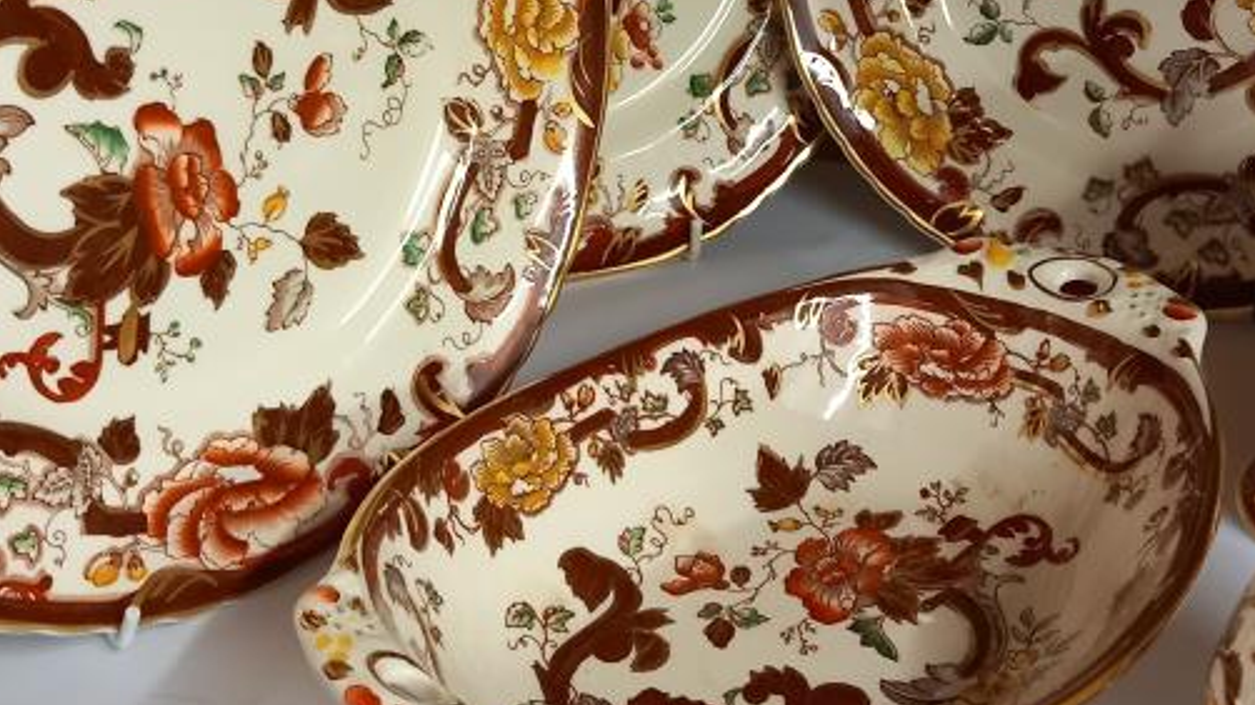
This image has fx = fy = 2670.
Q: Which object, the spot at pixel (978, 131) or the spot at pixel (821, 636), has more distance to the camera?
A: the spot at pixel (978, 131)
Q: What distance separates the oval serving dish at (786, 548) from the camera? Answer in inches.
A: 28.1 in
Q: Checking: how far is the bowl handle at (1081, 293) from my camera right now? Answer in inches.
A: 28.2 in
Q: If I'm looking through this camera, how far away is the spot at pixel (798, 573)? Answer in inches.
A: 27.8 in
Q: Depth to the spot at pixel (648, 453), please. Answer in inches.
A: 28.5 in
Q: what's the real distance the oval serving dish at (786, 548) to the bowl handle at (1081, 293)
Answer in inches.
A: 4.1 in
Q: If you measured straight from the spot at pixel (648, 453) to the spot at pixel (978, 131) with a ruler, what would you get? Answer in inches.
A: 6.0 in
